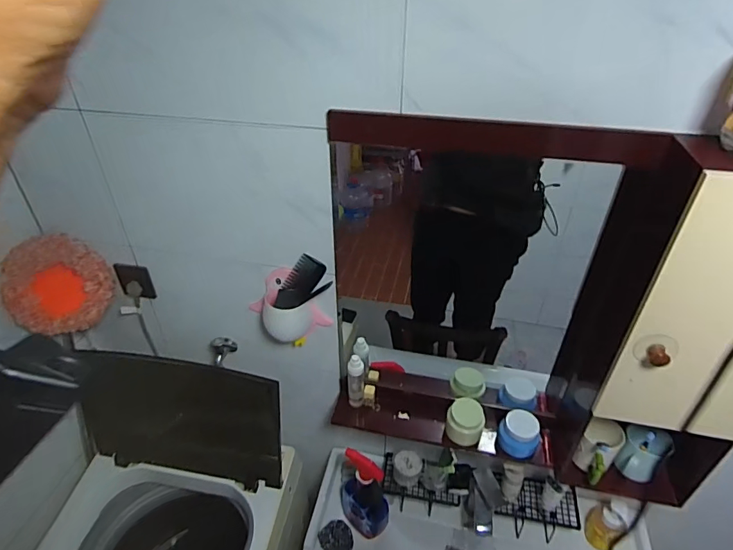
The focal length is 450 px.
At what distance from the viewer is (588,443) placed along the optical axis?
0.935 m

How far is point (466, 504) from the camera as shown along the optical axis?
1.206 metres

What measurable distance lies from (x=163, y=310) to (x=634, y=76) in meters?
1.109

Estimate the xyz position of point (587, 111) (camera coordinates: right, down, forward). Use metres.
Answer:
(0.314, -0.232, 0.646)

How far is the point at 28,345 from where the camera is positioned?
0.170 m

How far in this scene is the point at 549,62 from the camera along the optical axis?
637mm

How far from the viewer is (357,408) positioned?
115.9cm

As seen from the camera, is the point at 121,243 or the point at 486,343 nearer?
the point at 121,243

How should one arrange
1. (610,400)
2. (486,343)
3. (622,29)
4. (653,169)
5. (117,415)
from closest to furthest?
(622,29)
(653,169)
(610,400)
(117,415)
(486,343)

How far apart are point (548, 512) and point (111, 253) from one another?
1.245m

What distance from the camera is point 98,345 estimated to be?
1303mm

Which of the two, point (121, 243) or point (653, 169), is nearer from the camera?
point (653, 169)

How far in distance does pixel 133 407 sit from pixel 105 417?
7.5cm

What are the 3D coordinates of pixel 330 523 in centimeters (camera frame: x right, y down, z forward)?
(-9.5, 64.7, 117.0)

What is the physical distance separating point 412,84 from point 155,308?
86.4cm

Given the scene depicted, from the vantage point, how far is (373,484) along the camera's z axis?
1082mm

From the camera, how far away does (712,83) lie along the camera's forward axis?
593mm

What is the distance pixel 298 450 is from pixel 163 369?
48.3 centimetres

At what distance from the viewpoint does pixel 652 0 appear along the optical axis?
566mm

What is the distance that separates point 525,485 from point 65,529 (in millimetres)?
1203

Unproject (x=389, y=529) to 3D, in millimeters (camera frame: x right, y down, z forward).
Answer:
(63, 689, 1220)

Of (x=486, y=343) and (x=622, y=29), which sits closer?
(x=622, y=29)

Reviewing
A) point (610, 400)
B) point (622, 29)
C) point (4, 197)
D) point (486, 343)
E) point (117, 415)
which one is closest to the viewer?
point (622, 29)
